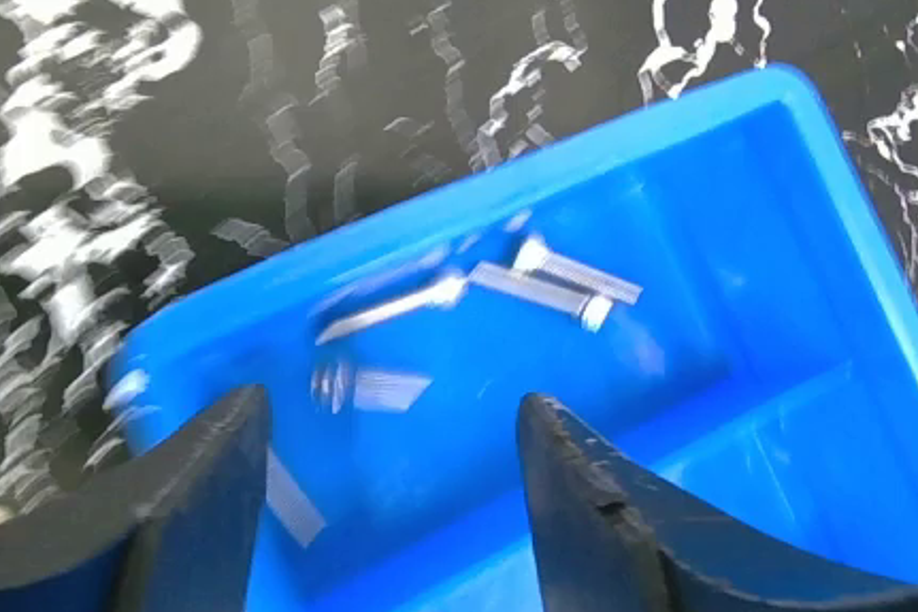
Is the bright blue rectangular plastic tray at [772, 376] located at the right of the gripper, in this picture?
yep
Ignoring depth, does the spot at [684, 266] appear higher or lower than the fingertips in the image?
higher
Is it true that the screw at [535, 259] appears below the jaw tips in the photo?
nope
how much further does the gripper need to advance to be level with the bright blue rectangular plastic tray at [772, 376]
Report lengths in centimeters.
about 8.1cm
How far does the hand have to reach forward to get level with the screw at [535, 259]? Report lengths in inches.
about 4.4in
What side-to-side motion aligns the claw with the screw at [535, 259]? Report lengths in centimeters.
right 4.6cm
